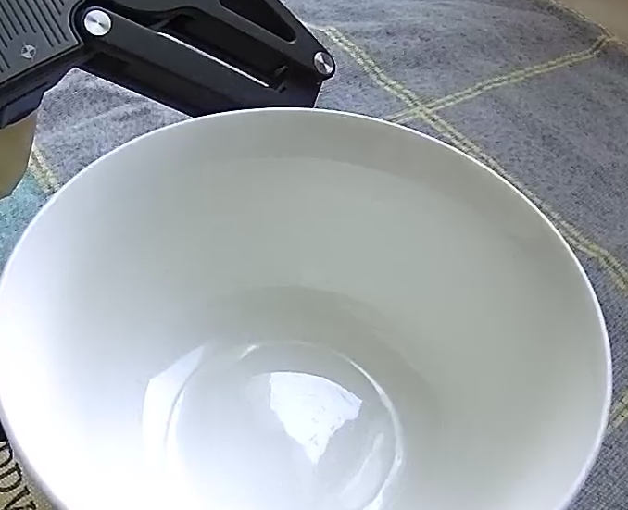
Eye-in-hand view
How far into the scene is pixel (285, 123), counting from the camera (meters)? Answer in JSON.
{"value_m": 0.146}
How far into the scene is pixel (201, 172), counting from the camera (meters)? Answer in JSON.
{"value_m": 0.143}
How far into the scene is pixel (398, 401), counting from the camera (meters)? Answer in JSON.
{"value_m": 0.143}
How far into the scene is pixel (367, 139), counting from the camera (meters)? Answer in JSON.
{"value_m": 0.146}
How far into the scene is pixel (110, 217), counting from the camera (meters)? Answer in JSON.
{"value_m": 0.131}
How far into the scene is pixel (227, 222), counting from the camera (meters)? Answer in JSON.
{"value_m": 0.147}
